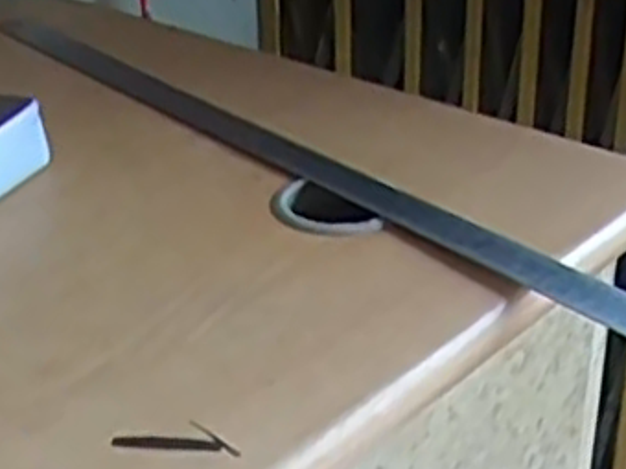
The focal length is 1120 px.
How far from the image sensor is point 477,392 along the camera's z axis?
0.542 metres

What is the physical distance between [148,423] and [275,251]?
13.5cm

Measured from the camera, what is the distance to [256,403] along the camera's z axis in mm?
426

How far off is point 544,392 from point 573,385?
0.109 feet

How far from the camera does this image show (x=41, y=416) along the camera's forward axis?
428mm

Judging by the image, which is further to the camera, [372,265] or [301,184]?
[301,184]

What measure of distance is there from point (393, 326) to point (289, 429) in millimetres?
81

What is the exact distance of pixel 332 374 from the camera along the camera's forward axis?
447mm

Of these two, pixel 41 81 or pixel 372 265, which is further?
pixel 41 81

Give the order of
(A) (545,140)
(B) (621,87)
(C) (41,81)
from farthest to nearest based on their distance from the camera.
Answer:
(B) (621,87), (C) (41,81), (A) (545,140)

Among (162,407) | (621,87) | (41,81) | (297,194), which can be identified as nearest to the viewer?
(162,407)

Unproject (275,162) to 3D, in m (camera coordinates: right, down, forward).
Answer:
(-0.021, -0.040, 0.622)

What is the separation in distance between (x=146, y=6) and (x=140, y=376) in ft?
2.111

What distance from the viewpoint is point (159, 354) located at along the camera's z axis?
46.2 centimetres

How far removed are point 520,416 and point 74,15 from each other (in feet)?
1.573

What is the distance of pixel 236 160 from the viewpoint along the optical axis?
63.0cm

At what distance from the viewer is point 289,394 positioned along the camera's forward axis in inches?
17.03

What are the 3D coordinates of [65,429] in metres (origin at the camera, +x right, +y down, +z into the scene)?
(-0.092, 0.073, 0.421)

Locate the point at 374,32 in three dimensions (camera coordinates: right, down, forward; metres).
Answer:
(0.064, -0.209, 1.161)

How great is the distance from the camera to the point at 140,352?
1.521 ft

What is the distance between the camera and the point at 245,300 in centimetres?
49.4

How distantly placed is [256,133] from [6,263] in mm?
181

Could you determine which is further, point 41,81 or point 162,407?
point 41,81
